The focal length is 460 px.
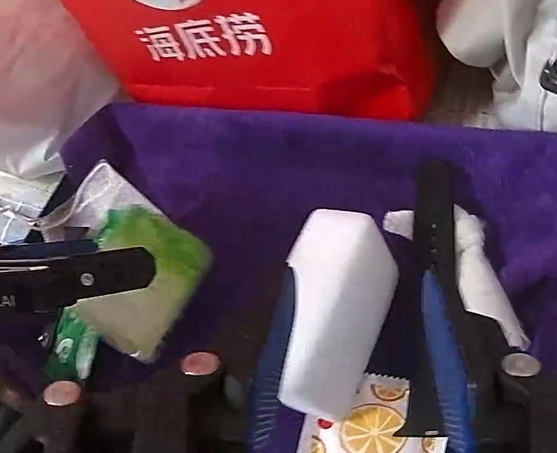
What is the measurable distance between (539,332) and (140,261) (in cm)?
17.6

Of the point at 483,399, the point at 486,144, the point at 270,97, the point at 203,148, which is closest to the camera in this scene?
the point at 483,399

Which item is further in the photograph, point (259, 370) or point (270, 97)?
point (270, 97)

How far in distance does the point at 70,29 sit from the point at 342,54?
0.244 m

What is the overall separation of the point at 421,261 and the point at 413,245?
1.1 centimetres

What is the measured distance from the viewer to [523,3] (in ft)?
0.552

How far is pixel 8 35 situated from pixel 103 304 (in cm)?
22.2

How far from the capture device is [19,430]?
6.7cm

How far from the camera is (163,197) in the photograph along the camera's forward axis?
31.4 cm

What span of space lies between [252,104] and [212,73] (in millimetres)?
32

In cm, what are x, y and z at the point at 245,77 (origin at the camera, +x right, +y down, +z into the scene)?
(-2.1, -8.6, 26.2)

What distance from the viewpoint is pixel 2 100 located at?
1.010ft

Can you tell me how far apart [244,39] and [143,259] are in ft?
0.412

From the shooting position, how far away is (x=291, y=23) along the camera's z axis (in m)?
0.213

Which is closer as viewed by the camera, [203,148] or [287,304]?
[287,304]

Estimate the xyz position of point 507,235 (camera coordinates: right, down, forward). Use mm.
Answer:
(102, 6, 190)

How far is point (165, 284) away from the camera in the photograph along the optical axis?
0.244m

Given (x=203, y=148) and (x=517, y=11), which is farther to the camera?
(x=203, y=148)

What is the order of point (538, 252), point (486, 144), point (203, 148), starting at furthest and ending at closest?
1. point (203, 148)
2. point (486, 144)
3. point (538, 252)

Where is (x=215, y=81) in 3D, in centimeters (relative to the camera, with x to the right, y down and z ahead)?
(-4.1, -8.9, 27.8)

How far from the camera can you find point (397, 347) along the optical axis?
0.201 metres

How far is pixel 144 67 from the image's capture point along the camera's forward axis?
0.980 feet

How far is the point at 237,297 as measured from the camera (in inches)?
9.90
